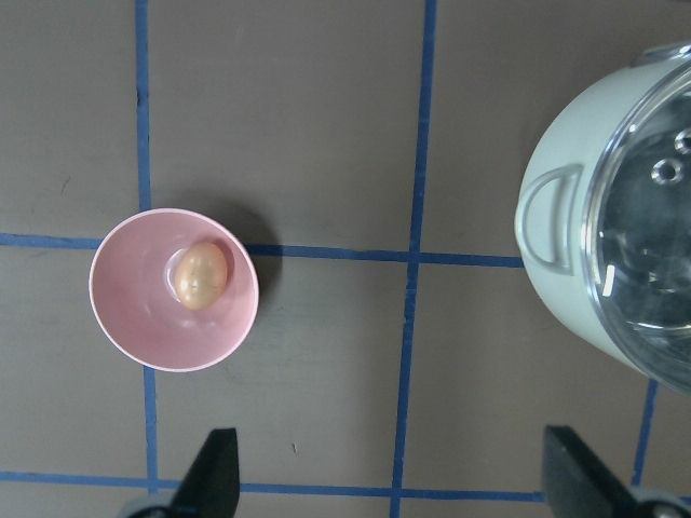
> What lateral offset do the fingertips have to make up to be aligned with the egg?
left 13.6 cm
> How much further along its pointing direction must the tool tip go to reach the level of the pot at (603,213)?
approximately 16.3 cm
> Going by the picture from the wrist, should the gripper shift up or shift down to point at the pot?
up
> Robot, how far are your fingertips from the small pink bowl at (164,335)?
approximately 32.5 cm
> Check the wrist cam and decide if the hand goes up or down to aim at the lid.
up
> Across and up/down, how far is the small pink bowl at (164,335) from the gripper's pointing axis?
left 17.3 cm, then down 3.6 cm
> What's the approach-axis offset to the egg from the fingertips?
approximately 26.5 cm
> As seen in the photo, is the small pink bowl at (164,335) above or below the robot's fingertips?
above
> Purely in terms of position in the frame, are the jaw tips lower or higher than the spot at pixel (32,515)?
higher
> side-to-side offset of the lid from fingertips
right 22.4 cm
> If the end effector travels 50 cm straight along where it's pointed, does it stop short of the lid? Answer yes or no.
no
